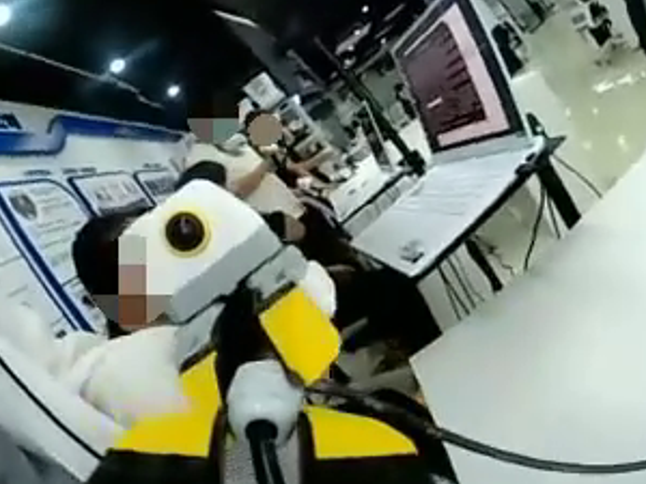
How far away does the gland at (x=259, y=396) sit from the point where this was shot in cm? Number only. -> 12.0
How far away does pixel (x=522, y=218) sit from the point where this was shot in cm? Number only. -> 214.1
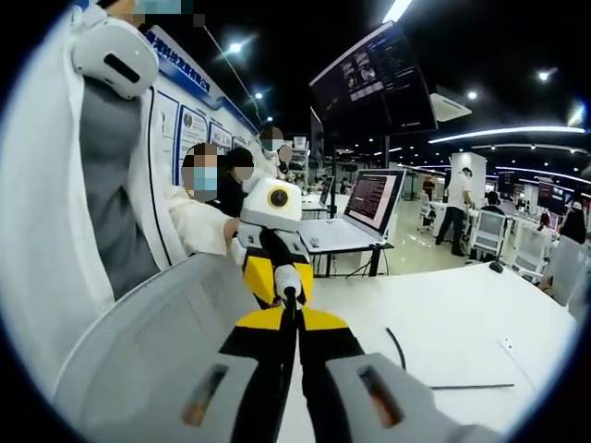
How far away does the gland at (x=287, y=280) sit from the point where this was shot in cm? Number only. -> 15.6
How far away does pixel (x=278, y=118) sit from the point where this was shot in cm? Number only. -> 413.1
